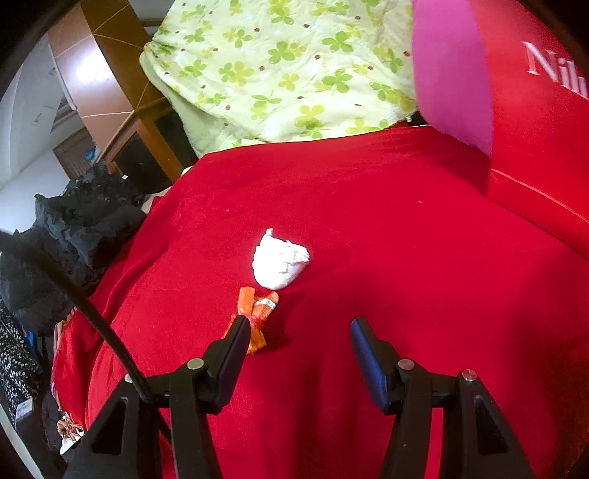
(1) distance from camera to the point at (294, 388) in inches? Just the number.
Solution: 6.2
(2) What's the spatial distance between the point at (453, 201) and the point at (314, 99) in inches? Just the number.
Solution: 22.4
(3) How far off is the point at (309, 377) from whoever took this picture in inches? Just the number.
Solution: 6.3
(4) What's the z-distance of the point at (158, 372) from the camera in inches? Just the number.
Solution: 8.9
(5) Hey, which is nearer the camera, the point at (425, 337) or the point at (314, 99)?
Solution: point at (425, 337)
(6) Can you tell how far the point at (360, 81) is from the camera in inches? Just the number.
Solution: 19.9
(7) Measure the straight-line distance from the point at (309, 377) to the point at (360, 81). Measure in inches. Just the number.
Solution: 29.2
